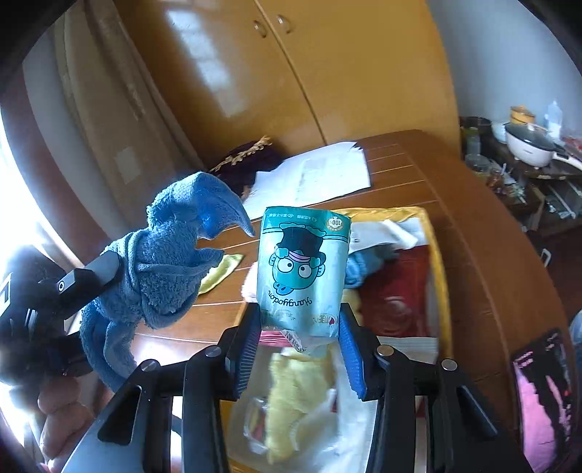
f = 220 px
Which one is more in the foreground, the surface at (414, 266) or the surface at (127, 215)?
surface at (414, 266)
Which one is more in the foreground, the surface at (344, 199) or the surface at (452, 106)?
surface at (344, 199)
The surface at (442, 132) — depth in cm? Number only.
48.8
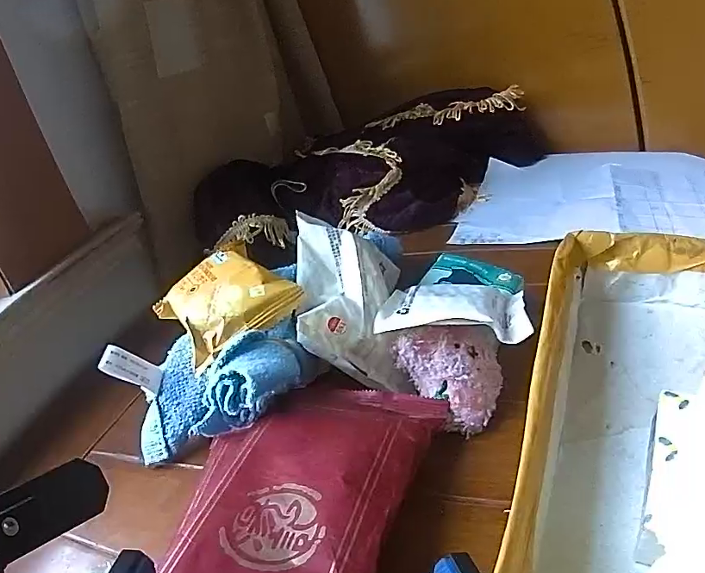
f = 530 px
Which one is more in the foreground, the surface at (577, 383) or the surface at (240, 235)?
surface at (577, 383)
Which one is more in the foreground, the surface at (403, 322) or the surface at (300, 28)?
surface at (403, 322)
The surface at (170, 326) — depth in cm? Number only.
45.7
